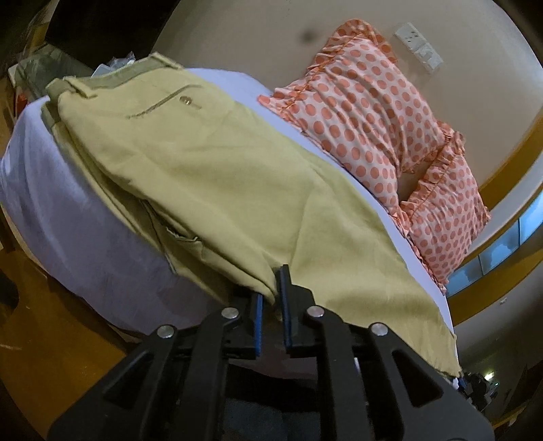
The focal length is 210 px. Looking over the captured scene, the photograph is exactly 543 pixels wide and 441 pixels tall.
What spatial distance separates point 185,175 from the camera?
11.0 centimetres

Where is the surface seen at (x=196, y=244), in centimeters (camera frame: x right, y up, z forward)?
(-3.4, -1.0, 9.0)

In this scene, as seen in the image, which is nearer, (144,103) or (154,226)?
(154,226)

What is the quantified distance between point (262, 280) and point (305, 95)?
1.474 ft

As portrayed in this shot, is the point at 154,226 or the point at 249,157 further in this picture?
the point at 249,157

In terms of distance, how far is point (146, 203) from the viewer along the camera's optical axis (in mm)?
89

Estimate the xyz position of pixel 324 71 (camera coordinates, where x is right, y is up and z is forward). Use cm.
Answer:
(13.8, 38.3, 41.5)

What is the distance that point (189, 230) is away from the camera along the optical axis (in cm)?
9.0

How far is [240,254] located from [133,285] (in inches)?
2.57

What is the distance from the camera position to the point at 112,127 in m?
0.088

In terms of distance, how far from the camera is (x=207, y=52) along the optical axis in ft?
1.620

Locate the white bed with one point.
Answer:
(68,210)

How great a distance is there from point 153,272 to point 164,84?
0.180 metres

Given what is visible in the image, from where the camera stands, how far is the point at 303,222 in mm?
165

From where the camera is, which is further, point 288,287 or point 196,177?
point 196,177

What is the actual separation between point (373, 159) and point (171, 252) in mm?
491

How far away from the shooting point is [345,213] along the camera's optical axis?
0.795 feet

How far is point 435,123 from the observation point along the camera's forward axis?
1.409 feet
